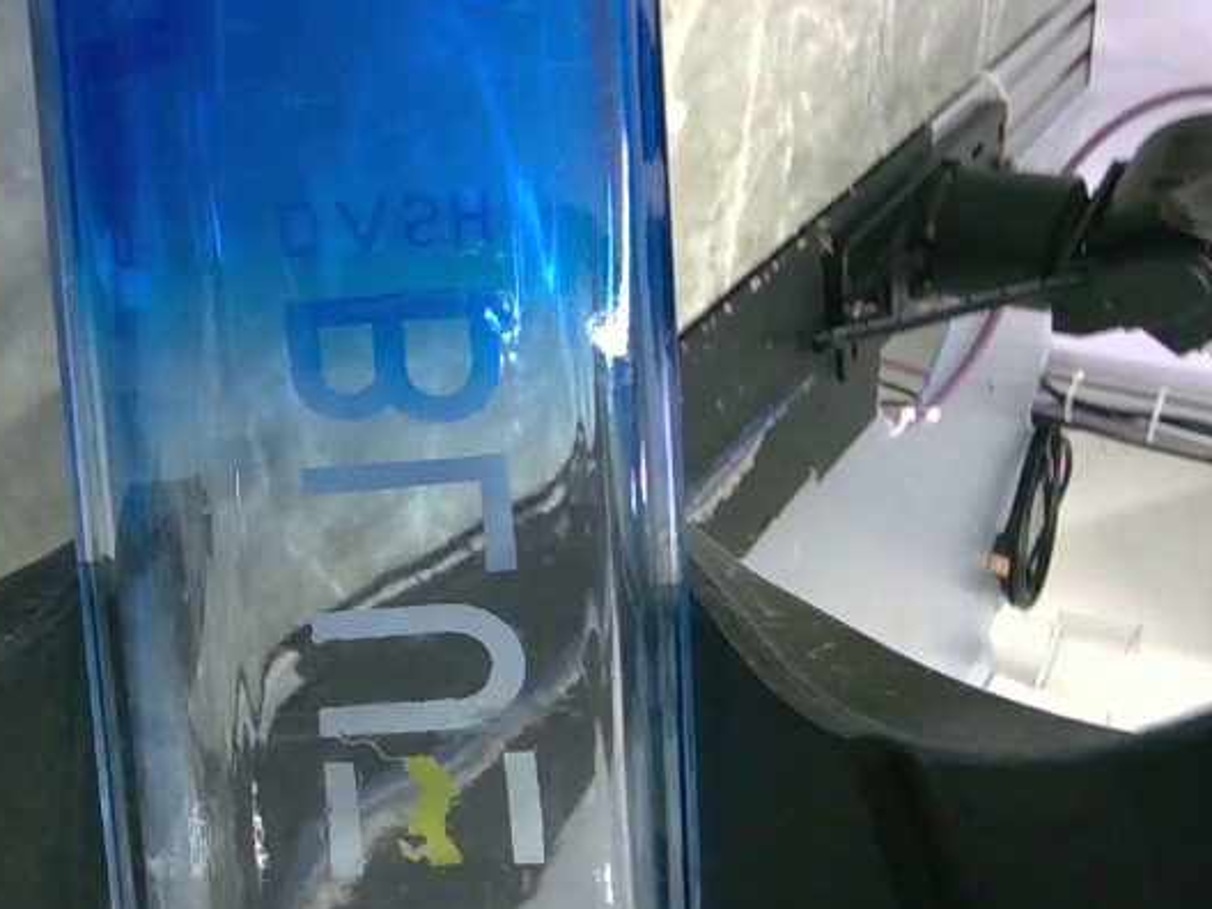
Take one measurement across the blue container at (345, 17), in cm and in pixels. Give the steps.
Actual size ≈ 5.9 cm
Edges: (68, 399), (674, 367)
Size in pixels = sqrt((674 - 68)^2 + (399 - 367)^2) = 607 px
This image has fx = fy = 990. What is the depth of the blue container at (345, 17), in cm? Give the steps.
Depth = focal length * actual size / size in pixels = 990 * 5.9 / 607 = 9.6 cm
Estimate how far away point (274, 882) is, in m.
0.099
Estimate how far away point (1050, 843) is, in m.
0.049
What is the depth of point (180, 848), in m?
0.098
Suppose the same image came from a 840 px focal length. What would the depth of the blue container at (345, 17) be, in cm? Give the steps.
Depth = focal length * actual size / size in pixels = 840 * 5.9 / 607 = 8.2 cm
